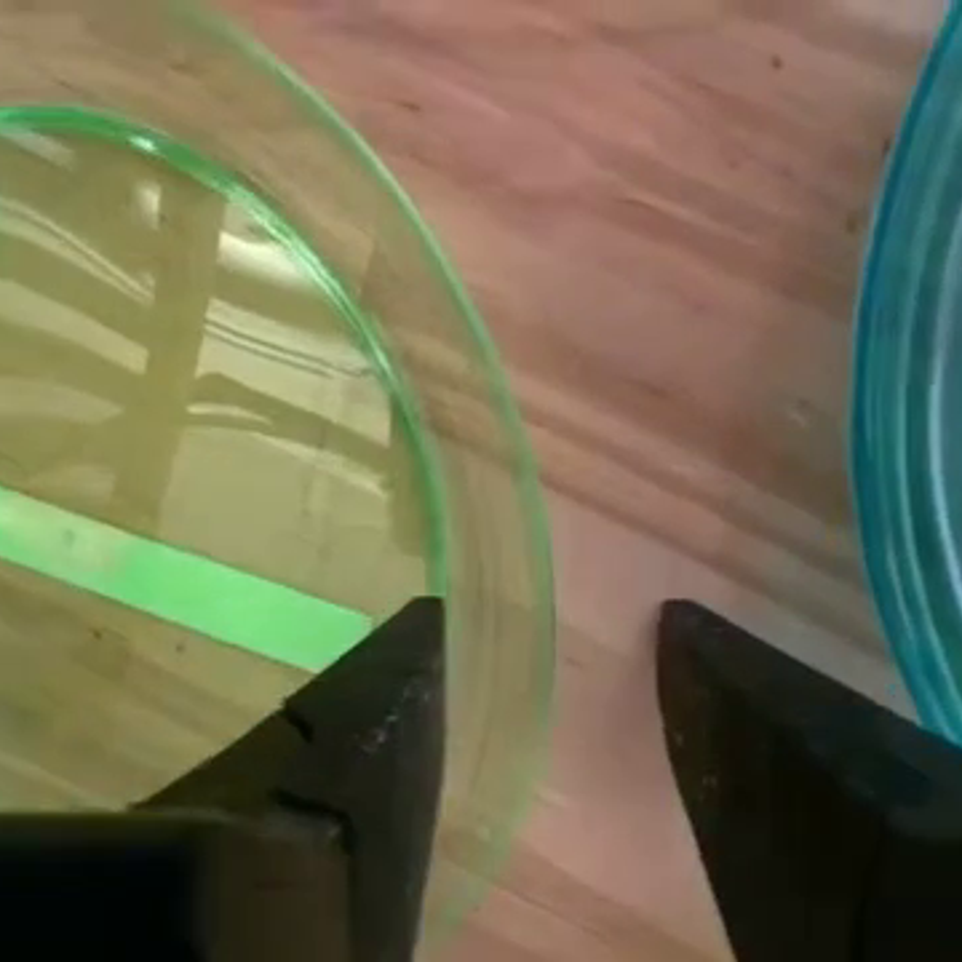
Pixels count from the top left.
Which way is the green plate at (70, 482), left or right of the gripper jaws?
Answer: Left
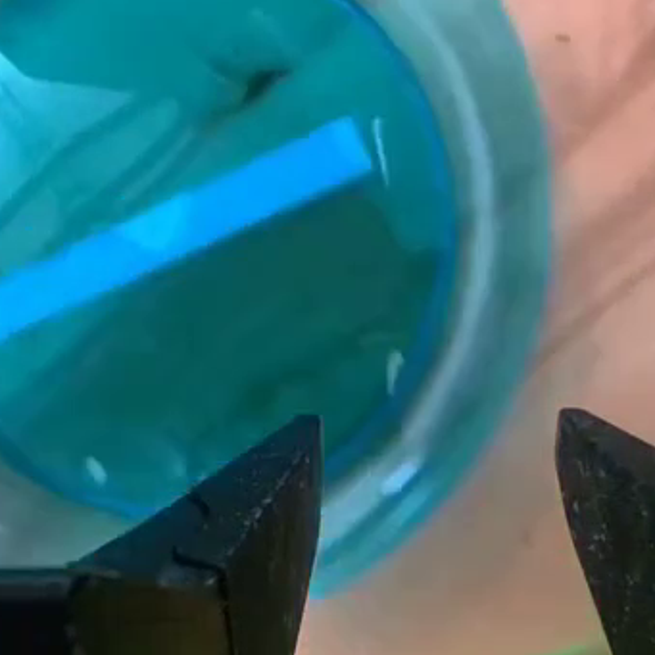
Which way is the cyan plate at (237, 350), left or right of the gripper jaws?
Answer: Left
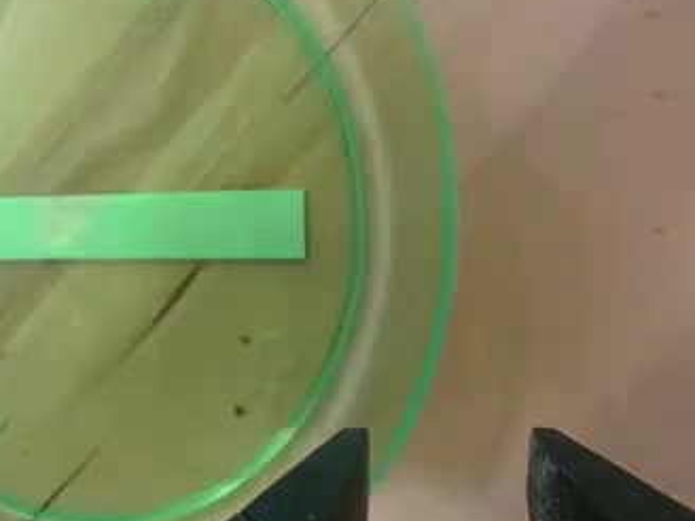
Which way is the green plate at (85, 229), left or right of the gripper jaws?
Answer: Left
